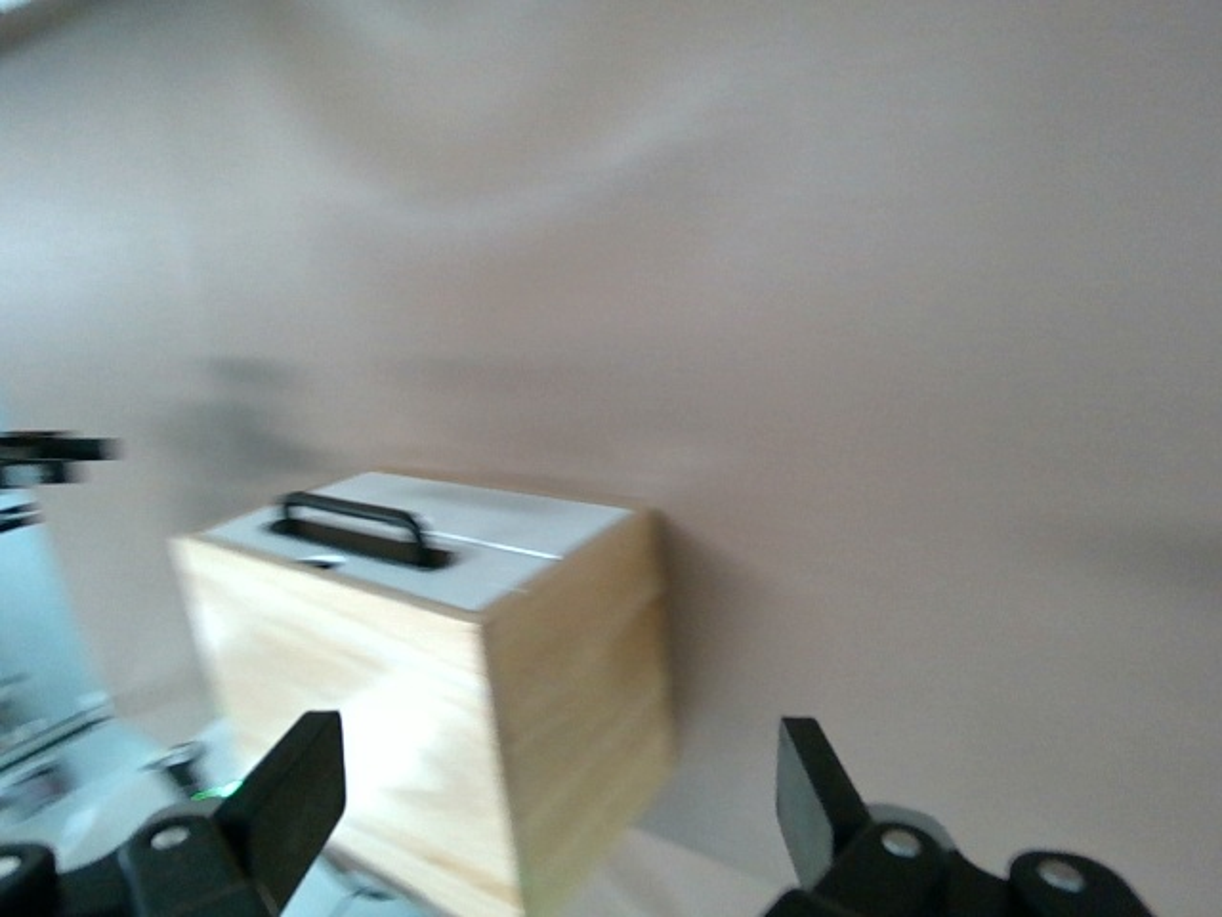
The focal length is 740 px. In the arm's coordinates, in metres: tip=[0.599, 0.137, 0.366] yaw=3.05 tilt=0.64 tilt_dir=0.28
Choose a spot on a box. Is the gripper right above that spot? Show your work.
Box: at (499, 686)
Where the gripper would land: (934, 393)
Offset right in the picture ≈ -0.190 m
Offset up in the picture ≈ -0.167 m
Picture right, in the arm's axes = (cos(yaw), sin(yaw)) = (cos(3.05), sin(3.05)) = (-0.996, 0.091)
Picture up, in the arm's axes = (-sin(yaw), cos(yaw)) = (-0.091, -0.996)
Move = offset right · picture right + offset up · picture up = -0.190 · (-0.996, 0.091) + (-0.167) · (-0.091, -0.996) = (0.204, 0.149) m
Goal = tip + move = (0.599, 0.137) + (0.204, 0.149) = (0.803, 0.286) m
Length of the move = √(0.204² + 0.149²) = 0.253 m
Lined up (within 0.02 m)? 0.253 ≥ 0.02, so no
